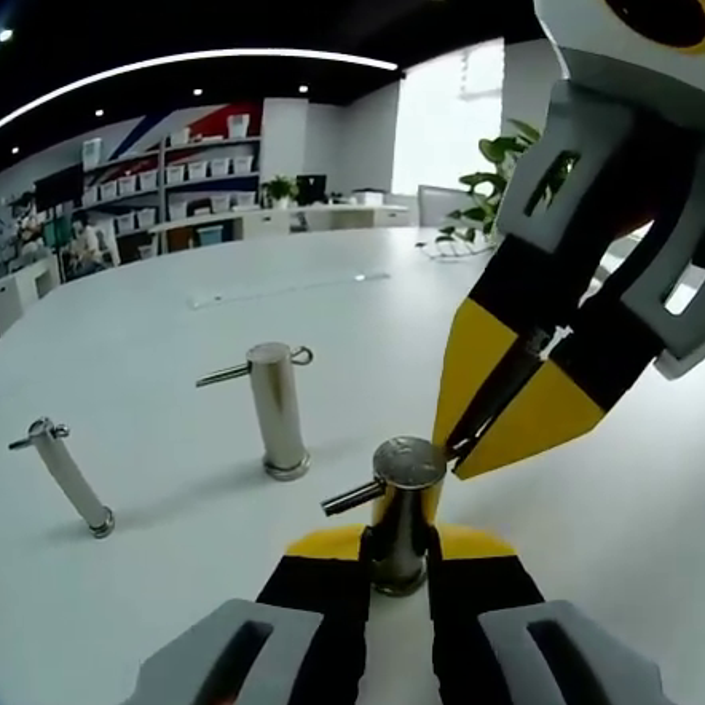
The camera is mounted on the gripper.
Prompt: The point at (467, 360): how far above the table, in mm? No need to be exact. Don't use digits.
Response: eighty-four millimetres

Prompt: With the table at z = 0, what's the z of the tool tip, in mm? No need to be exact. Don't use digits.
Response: eighteen millimetres

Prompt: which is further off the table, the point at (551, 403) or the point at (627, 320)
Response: the point at (627, 320)

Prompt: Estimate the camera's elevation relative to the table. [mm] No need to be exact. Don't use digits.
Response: one hundred twenty-seven millimetres

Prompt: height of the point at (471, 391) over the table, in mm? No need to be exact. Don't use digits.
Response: seventy-seven millimetres

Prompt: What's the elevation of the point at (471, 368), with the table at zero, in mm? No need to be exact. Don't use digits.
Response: eighty-three millimetres

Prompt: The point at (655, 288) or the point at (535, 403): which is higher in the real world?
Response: the point at (655, 288)

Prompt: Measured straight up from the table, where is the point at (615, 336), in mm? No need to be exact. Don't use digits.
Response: one hundred four millimetres

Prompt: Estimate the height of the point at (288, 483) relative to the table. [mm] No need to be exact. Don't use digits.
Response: zero millimetres

